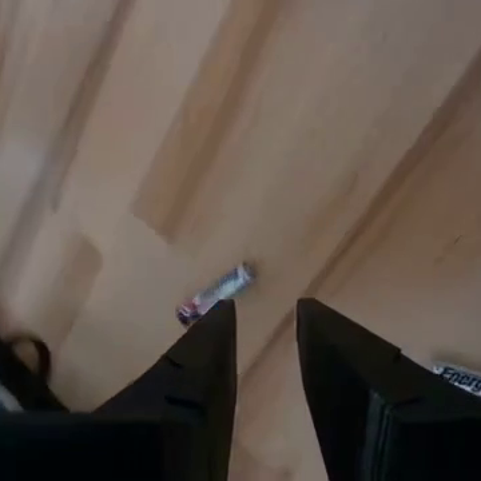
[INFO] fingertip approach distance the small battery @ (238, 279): 8.0 cm
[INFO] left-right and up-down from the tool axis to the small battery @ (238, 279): 0.3 cm left, then 2.6 cm down
